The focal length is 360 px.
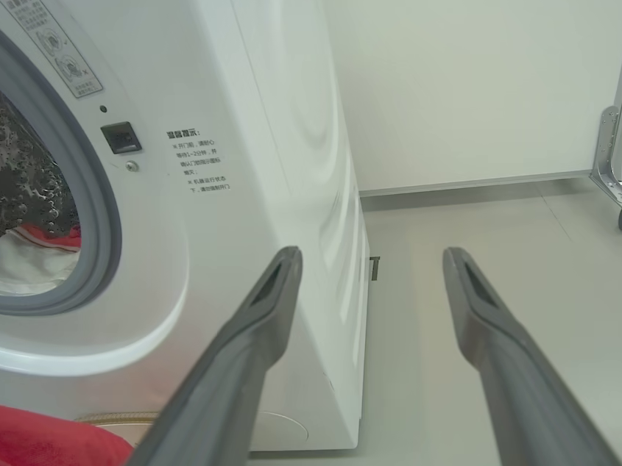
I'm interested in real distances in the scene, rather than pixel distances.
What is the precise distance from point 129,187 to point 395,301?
540 mm

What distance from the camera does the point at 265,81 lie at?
0.942ft

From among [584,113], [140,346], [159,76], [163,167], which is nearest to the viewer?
[159,76]

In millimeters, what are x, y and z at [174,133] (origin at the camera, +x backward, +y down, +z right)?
(-244, -63, -86)

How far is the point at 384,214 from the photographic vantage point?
0.993m

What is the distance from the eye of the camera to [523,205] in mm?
862

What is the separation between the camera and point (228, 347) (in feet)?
0.249

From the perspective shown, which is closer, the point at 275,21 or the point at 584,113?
the point at 275,21

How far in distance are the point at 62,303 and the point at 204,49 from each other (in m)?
0.300

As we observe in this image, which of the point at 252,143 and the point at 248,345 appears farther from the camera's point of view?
the point at 252,143

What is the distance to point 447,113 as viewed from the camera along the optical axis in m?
0.794

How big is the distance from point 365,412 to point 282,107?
44.7 centimetres

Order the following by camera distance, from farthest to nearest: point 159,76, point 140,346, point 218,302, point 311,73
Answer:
point 311,73
point 140,346
point 218,302
point 159,76

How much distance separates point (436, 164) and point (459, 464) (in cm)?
64.7

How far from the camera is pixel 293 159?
13.25 inches

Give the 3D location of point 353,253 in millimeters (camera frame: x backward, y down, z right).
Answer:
(-608, 36, 71)

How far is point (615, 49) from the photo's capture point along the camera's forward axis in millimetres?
664

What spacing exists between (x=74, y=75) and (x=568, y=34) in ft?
2.742

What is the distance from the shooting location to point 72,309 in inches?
15.19

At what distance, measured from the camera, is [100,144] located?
27.8 centimetres

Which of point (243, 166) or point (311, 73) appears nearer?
point (243, 166)

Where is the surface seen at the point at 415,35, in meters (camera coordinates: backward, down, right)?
(-0.731, -0.401, 0.210)

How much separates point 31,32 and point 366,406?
0.553 metres
